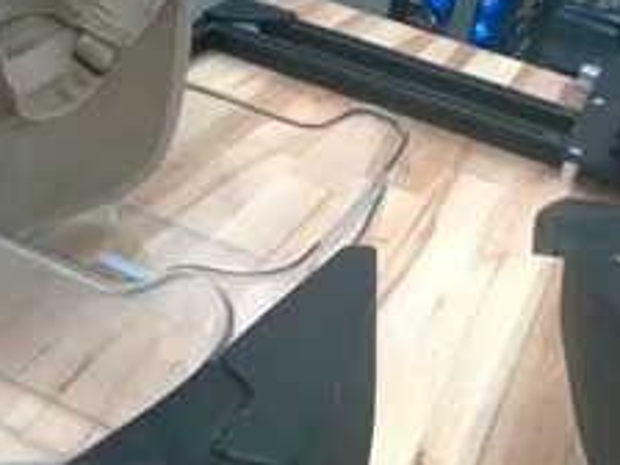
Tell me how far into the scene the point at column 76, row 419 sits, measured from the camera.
Around 39.6 centimetres.
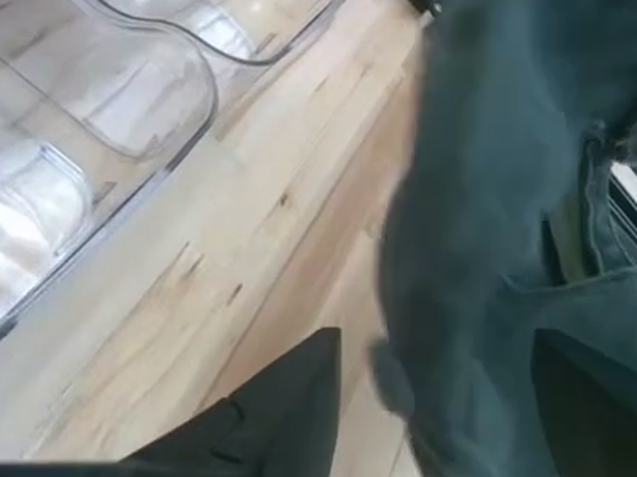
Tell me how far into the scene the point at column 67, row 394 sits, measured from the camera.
Around 25.0 centimetres.
